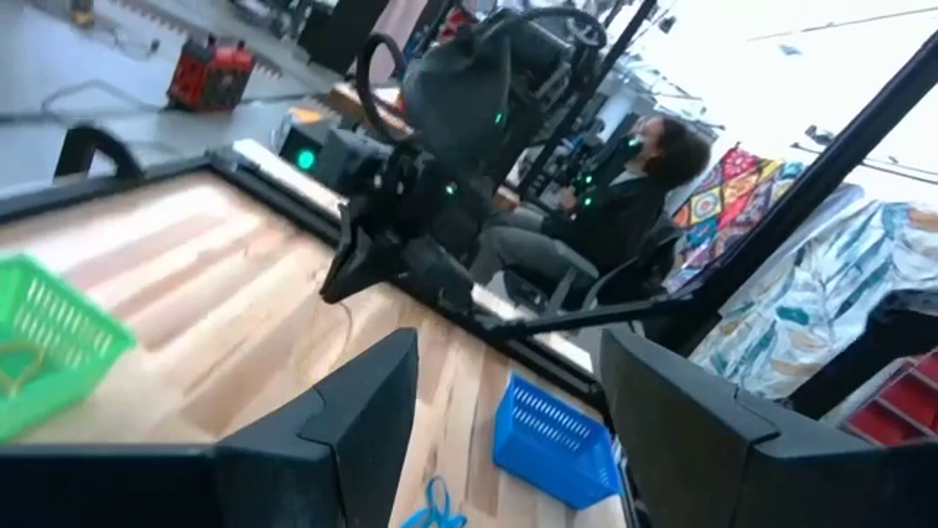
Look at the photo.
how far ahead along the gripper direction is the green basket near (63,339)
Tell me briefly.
21.7 centimetres or so.
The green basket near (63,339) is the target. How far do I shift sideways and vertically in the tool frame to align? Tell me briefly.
You'd move 31.9 centimetres left and 11.6 centimetres down.
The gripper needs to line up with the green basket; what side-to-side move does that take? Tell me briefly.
About 31.9 centimetres left.
